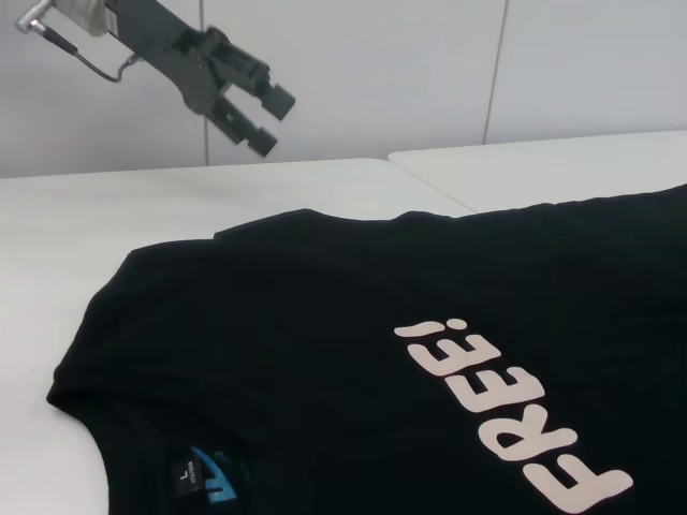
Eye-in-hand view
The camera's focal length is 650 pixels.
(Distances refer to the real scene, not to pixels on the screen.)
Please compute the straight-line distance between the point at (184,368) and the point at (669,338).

The distance of the point at (184,368) from the point at (669,338) is about 33.0 cm.

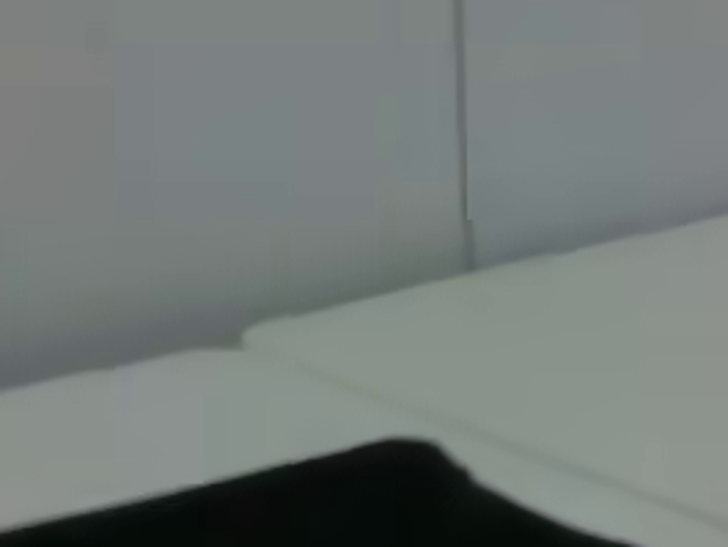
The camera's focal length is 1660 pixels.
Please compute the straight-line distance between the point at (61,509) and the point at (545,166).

The distance of the point at (61,509) from the point at (545,166) is about 46.4 cm.

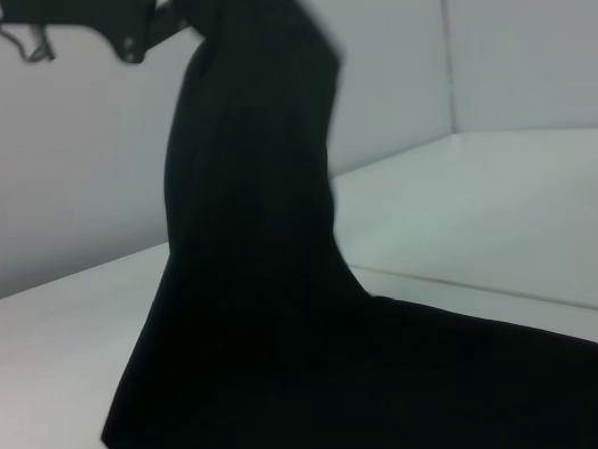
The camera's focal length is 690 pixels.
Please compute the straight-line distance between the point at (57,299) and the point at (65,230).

The distance of the point at (57,299) from the point at (65,230) is about 14.6 cm.

